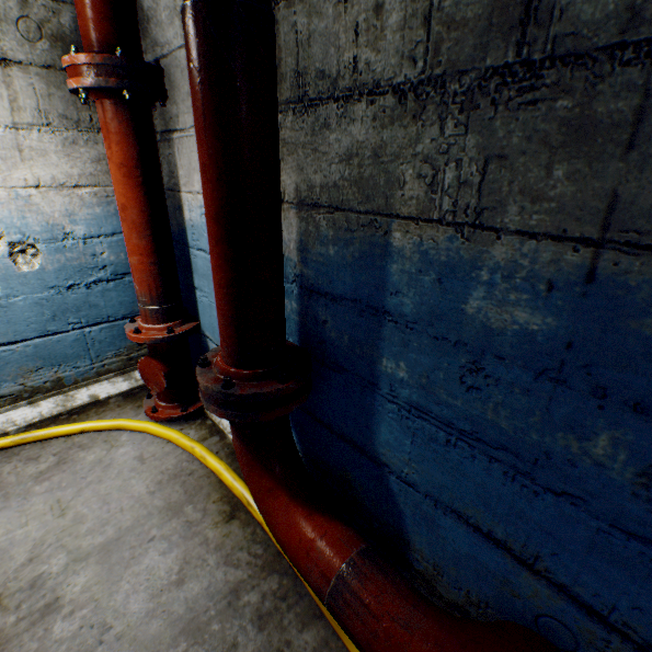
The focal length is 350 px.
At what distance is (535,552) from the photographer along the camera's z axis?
1.04m

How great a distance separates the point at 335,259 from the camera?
4.37 feet

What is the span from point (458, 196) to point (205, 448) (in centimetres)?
210

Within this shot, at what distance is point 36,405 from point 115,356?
0.60m

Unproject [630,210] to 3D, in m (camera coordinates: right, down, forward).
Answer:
(0.60, -0.23, 0.69)

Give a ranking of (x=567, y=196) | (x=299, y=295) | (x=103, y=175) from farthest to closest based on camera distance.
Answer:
(x=103, y=175), (x=299, y=295), (x=567, y=196)

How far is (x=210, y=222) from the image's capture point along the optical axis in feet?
3.96

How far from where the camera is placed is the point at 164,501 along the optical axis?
78.5 inches

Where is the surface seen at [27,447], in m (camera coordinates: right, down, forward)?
(-2.00, 0.81, 2.36)

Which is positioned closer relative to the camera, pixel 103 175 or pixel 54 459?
pixel 54 459

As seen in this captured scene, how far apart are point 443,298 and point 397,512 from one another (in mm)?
959

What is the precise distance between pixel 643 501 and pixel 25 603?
2.29 m

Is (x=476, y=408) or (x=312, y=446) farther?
(x=312, y=446)

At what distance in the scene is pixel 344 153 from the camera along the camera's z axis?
1167 mm

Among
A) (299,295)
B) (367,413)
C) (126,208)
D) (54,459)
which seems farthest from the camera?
(54,459)

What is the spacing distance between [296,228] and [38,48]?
2041mm

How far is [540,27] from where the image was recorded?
2.34 ft

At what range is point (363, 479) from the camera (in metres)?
1.58

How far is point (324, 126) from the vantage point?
1.20m

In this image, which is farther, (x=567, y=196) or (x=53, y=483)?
(x=53, y=483)

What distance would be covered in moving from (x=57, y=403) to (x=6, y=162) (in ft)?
5.45

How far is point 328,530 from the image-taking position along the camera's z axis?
1414 mm

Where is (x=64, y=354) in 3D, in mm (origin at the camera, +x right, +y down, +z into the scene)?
(-1953, 211, 2623)
